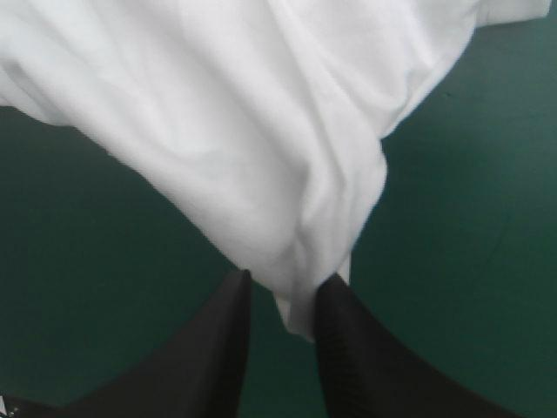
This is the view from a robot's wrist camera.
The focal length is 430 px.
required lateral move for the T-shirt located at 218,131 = left
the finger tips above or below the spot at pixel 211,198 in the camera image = below
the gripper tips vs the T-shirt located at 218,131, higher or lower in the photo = lower
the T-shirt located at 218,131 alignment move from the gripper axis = left: 2.2 cm and up: 3.8 cm
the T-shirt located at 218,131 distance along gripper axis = 4.6 cm
